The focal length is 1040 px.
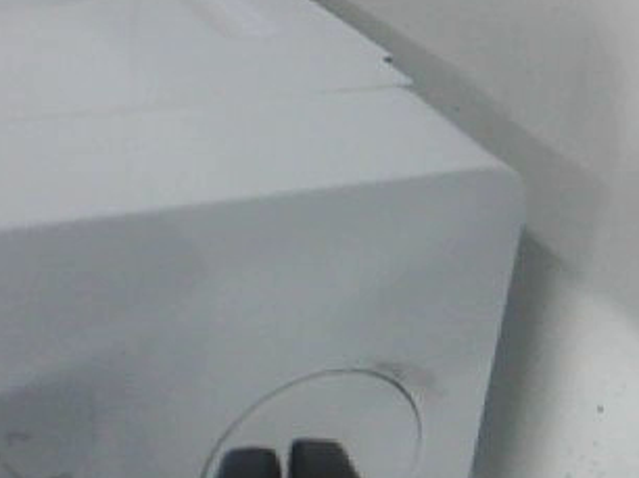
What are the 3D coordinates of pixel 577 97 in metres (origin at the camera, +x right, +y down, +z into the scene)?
(0.038, -0.021, 0.159)

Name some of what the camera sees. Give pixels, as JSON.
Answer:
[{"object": "round button", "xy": [322, 435]}]

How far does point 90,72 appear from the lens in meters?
0.152

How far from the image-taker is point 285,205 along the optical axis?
0.416 ft

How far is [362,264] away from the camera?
136 mm

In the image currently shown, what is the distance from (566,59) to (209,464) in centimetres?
8.0

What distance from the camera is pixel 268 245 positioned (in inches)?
5.03

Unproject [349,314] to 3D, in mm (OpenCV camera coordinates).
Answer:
(4, 10, 138)

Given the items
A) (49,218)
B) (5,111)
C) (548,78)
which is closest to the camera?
(49,218)

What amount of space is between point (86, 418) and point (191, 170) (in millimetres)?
33

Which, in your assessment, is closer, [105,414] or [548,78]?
[105,414]

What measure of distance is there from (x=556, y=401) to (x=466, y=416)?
0.071ft

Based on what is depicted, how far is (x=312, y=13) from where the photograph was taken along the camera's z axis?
0.619 ft

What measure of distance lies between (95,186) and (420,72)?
9.2cm

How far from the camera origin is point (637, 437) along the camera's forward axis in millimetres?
157

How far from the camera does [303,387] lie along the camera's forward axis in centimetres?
14.1

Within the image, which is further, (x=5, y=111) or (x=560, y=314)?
(x=560, y=314)

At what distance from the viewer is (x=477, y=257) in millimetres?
144
